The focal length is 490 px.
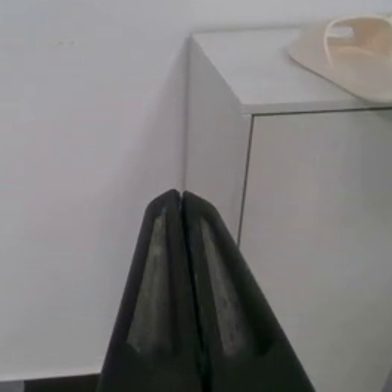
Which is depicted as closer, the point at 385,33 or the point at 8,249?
the point at 385,33

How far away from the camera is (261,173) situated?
42.4cm

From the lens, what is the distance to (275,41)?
0.531m

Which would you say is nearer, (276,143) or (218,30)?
(276,143)

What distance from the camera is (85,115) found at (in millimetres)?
593

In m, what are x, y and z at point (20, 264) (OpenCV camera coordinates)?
(-0.265, 0.103, 0.702)

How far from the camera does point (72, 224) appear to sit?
68.0cm

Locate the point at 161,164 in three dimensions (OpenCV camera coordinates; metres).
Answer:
(-0.048, -0.041, 0.653)

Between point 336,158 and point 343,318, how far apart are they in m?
0.218

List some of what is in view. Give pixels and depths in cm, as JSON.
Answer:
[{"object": "cabinet", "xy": [337, 237], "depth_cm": 48.5}]

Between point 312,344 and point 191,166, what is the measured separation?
0.842 feet

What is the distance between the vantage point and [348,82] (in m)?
0.405

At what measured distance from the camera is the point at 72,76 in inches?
22.16

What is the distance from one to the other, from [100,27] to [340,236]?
0.335 metres

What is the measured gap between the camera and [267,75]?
442 mm

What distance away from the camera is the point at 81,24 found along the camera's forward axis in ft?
1.752

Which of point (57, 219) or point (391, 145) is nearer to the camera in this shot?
point (391, 145)

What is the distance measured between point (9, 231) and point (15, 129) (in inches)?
6.38
